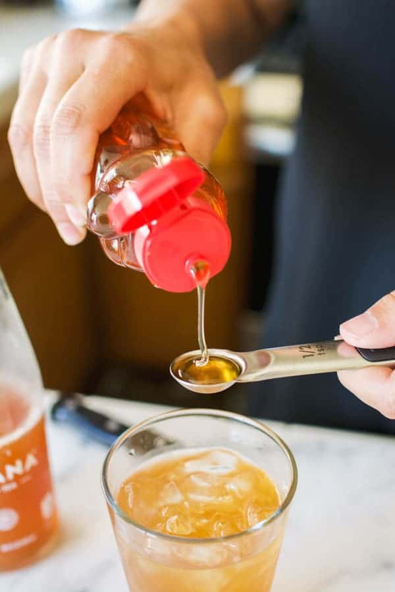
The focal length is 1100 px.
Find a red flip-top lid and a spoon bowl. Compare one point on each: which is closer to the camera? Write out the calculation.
Red flip-top lid: pixel (155, 194), depth ~ 39.9 cm
Spoon bowl: pixel (207, 384), depth ~ 46.4 cm
Comparison: 39.9 < 46.4
Closer to the camera: red flip-top lid
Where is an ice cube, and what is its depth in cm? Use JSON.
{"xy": [212, 463], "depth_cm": 50.9}
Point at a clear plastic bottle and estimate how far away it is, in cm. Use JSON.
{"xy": [156, 204], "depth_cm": 40.4}
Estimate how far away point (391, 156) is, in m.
0.716
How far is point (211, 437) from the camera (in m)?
0.511
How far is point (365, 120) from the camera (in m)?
0.721
